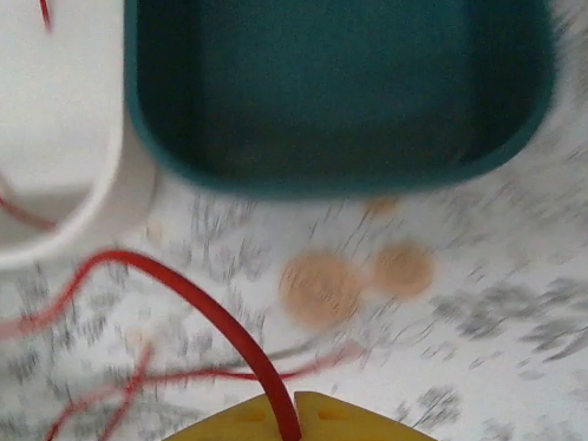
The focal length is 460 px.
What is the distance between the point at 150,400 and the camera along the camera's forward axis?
22.1cm

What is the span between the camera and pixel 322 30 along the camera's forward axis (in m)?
0.248

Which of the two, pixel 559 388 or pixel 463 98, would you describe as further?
pixel 463 98

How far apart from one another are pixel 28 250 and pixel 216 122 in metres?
0.111

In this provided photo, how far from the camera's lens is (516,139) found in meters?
0.164

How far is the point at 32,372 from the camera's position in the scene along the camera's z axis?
0.230m

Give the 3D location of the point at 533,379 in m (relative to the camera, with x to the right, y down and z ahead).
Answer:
(0.108, 0.072, 0.206)

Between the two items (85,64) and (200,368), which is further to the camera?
(85,64)

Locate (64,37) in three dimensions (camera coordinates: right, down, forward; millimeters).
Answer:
(-131, -105, 263)

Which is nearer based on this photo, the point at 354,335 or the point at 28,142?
the point at 354,335

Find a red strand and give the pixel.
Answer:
(236,337)

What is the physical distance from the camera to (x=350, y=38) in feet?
0.805

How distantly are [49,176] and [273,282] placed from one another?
0.135m

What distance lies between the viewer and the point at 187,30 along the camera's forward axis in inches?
9.50

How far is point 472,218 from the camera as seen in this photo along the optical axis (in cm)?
22.4

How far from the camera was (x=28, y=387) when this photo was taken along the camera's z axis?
22.8 centimetres

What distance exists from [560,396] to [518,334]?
32 millimetres

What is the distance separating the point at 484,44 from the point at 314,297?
14.5 cm
